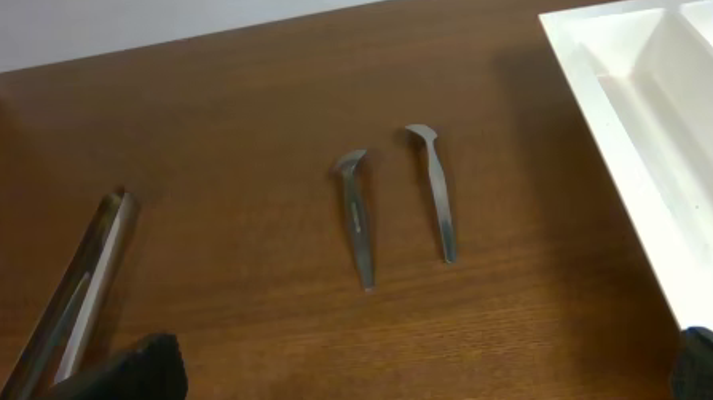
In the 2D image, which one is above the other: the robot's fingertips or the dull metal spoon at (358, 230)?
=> the dull metal spoon at (358, 230)
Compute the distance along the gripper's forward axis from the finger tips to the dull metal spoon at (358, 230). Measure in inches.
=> 8.1 inches
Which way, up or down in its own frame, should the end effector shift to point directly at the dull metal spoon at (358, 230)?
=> down
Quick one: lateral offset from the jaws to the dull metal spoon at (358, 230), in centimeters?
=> left by 4.7 centimeters
